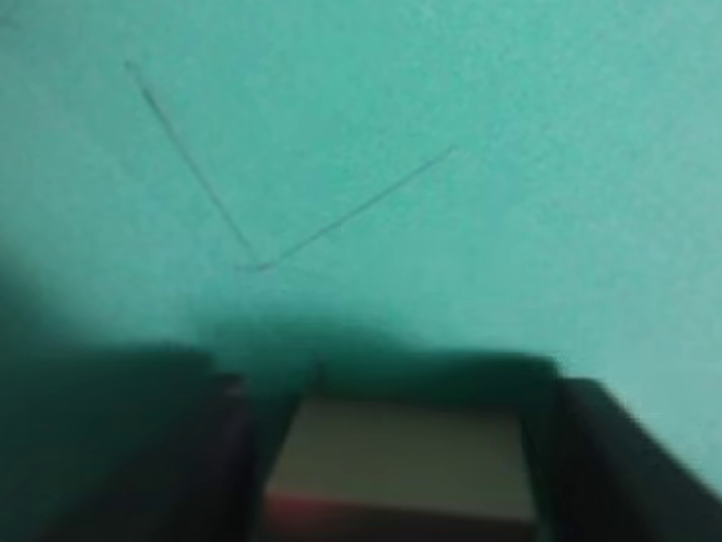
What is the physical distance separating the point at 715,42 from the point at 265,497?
3.22 inches

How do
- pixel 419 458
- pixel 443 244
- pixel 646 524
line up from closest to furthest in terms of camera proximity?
pixel 646 524 < pixel 419 458 < pixel 443 244

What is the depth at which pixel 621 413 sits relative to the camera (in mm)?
105

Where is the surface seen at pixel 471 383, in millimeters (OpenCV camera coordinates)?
(16, 16, 131)

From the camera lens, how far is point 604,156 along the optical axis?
0.126m

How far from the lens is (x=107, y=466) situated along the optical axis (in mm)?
138

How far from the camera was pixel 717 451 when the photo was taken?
0.438 ft

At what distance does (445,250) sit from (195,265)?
0.035m

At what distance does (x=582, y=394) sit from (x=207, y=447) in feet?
0.144

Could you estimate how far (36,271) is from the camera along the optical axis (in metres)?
0.133

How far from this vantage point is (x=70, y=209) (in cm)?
13.1

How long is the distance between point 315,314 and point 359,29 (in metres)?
0.040

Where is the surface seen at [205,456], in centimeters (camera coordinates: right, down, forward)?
(-1.6, 1.9, 9.9)

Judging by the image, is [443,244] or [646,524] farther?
[443,244]

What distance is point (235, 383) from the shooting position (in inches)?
4.58

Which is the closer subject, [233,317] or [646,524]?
[646,524]

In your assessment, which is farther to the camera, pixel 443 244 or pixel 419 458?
pixel 443 244

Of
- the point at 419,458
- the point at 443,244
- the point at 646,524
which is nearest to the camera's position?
the point at 646,524

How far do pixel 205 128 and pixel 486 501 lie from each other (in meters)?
0.062

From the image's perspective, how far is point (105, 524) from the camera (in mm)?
85

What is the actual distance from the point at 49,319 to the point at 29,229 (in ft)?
0.043

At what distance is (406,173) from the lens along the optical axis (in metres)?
0.126

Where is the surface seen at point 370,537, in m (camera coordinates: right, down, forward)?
(0.001, 0.027, 0.097)
